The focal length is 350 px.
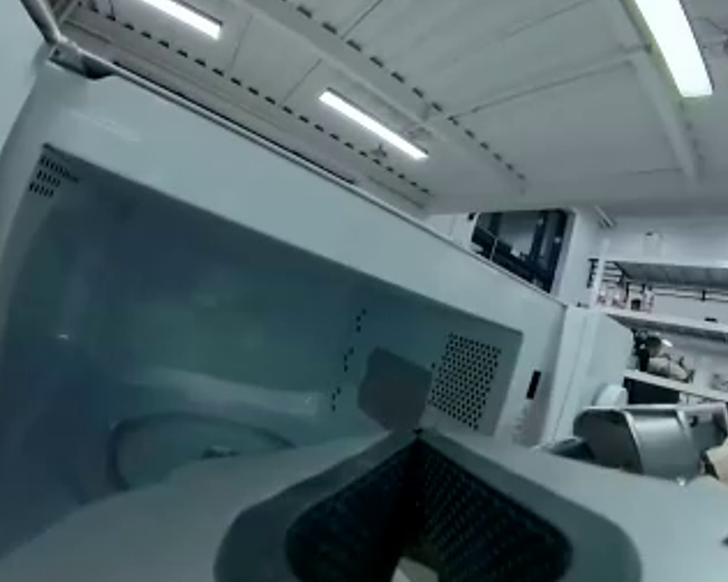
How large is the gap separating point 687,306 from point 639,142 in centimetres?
139.7

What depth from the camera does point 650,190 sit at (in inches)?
93.43

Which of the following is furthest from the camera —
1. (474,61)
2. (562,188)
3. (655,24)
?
(562,188)

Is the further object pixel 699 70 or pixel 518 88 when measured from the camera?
pixel 518 88

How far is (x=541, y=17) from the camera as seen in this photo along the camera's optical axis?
4.873 feet

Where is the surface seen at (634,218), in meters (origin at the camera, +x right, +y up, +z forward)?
(2.907, 0.766, 3.042)

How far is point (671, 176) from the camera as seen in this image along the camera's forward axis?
222.0 centimetres

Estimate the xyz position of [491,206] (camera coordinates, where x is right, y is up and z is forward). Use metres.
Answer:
(1.443, 0.967, 3.727)

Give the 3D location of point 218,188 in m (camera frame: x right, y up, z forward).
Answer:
(-0.057, 0.039, 0.129)

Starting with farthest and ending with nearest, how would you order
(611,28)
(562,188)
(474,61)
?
(562,188) → (474,61) → (611,28)

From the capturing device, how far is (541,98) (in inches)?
84.11

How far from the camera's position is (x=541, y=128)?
247.6cm

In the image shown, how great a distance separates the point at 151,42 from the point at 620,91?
413.2 cm

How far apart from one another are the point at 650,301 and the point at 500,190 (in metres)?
1.99

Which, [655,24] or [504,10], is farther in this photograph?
[504,10]

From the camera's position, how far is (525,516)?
0.06m

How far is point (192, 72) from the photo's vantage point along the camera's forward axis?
10.281ft

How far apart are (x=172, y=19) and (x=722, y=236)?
18.037 ft

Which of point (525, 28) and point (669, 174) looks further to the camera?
point (669, 174)

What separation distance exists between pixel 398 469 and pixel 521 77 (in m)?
2.71

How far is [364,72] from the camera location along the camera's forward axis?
2460 millimetres

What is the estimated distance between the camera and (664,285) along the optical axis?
2230 mm

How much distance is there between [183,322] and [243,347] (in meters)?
0.07
